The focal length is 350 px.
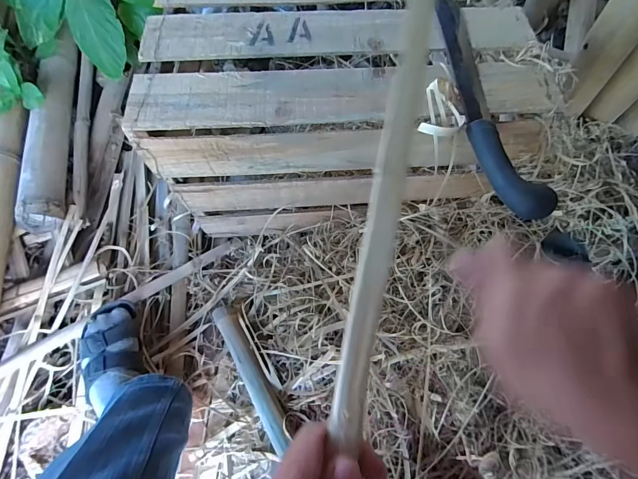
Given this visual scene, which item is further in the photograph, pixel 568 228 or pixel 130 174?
pixel 130 174

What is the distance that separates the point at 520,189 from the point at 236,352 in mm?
548

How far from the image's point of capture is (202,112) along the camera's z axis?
0.466m

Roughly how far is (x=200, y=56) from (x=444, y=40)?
1.164ft

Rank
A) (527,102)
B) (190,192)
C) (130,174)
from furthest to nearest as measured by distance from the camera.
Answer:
(130,174) > (190,192) > (527,102)

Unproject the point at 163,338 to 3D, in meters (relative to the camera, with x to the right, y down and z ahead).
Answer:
(-0.310, 0.197, 0.726)

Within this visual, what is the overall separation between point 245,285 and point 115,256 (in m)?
0.300

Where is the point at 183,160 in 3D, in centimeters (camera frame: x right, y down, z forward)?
(-20.0, -11.9, 52.3)

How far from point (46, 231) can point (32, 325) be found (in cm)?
19.3

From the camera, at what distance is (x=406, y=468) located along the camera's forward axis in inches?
22.51

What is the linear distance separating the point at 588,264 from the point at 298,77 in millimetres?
583

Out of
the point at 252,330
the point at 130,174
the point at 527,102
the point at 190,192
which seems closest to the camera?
the point at 527,102

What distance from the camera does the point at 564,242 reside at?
2.009ft

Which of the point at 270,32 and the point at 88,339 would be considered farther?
the point at 88,339

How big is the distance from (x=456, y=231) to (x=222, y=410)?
1.792 feet

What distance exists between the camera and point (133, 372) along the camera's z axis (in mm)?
638

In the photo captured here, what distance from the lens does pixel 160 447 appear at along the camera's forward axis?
44.5cm

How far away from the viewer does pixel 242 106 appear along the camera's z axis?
18.56 inches

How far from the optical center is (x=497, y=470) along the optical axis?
615mm

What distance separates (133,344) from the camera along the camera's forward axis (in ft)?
2.167

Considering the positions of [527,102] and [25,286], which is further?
[25,286]

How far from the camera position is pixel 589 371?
0.193m

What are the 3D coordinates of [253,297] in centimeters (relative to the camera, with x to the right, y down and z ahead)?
(-13.2, 11.6, 72.9)
